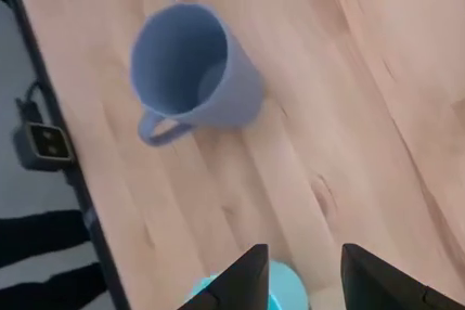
If this photo were flipped horizontally, left to right, would the cyan mug at pixel 287,297 be on the left or right side of the blue-grey mug at pixel 196,80? left
To find the cyan mug at pixel 287,297 in the image after spotting the blue-grey mug at pixel 196,80, should I look left or right? right
